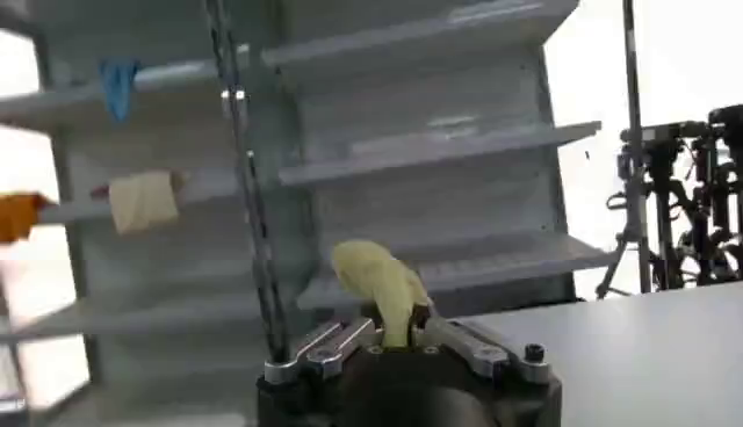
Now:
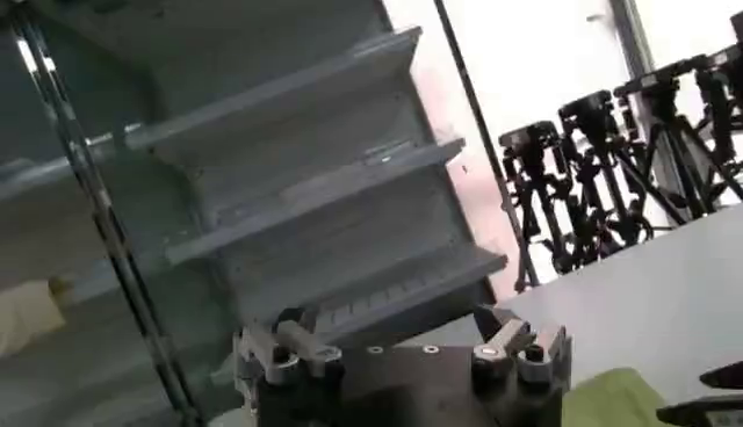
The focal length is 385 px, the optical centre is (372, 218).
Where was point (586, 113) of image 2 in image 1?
[739, 123]
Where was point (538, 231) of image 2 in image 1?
[639, 238]
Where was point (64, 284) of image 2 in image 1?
[183, 181]
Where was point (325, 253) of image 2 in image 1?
[413, 210]
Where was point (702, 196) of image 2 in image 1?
out of view
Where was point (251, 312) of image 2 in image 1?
[329, 250]
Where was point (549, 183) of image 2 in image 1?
[673, 191]
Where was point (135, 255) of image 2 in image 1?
[256, 168]
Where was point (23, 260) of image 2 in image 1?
[137, 153]
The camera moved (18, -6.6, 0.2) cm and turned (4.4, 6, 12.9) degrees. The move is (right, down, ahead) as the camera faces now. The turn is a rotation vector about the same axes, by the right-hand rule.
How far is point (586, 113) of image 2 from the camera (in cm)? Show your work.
Same point in image 1: (739, 123)
Lens distortion: small
With the camera's turn undone = (739, 123) rotated by (-4.4, -6, -12.9) degrees = (639, 93)
Shift in x = 639 − 586 = 53 px
Pixels from centre = 639 − 372 = 267 px
Depth = (focal length × move right − pixels from centre × move ahead) / shift = (385 × 18 − 267 × 0.2) / 53 = (6930 − 53.4) / 53 = 6876.6 / 53 = 129.7 cm
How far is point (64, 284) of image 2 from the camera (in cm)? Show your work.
Same point in image 1: (183, 181)
Lens distortion: small
With the camera's turn undone = (183, 181) rotated by (-4.4, -6, -12.9) degrees = (130, 259)
Shift in x = 130 − 64 = 66 px
Pixels from centre = 130 − 372 = -242 px
Depth = (focal length × move right − pixels from centre × move ahead) / shift = (385 × 18 − (-242) × 0.2) / 66 = (6930 − (-48.4)) / 66 = 6978.4 / 66 = 105.7 cm
